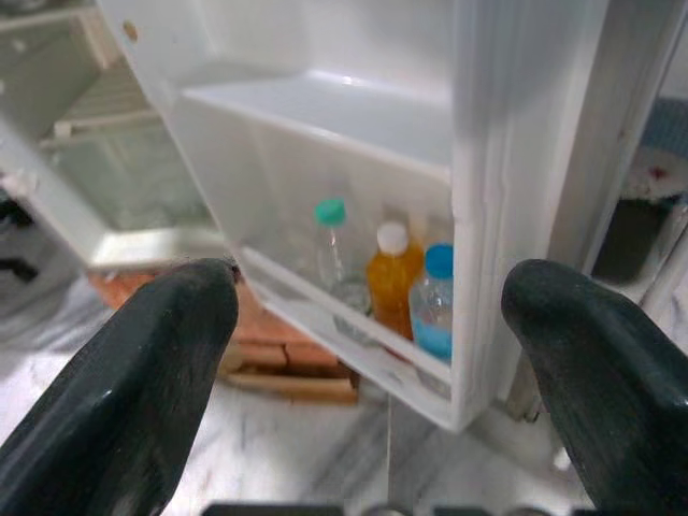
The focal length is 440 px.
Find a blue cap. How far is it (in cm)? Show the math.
Location: (439, 261)
Edges: (438, 244), (438, 278)
Size in the image = 278 - 244 = 34 px
Actual size ≈ 3.0 cm
Distance from the camera = focal length · actual size / size in the image = 440 · 3.0 / 34 = 38.8 cm
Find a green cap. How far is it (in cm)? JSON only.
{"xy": [330, 212], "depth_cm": 43.5}
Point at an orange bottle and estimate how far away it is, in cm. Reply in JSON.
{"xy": [389, 285], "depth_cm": 44.5}
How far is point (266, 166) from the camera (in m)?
0.524
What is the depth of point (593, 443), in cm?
7.4
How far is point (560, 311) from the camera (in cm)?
8.1
